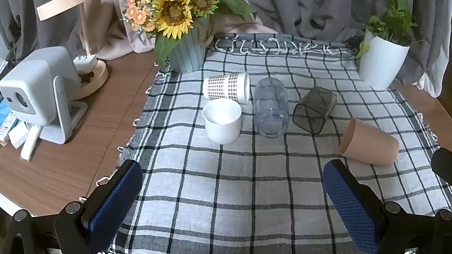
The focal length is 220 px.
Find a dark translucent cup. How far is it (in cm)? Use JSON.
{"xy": [315, 109], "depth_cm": 40.3}
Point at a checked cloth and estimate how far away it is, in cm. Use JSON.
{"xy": [235, 196], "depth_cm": 32.5}
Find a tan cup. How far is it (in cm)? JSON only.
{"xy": [369, 142], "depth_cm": 32.9}
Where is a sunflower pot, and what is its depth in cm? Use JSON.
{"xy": [187, 50], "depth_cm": 54.4}
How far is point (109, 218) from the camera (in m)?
0.068
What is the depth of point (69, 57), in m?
0.384
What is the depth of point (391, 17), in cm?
41.6
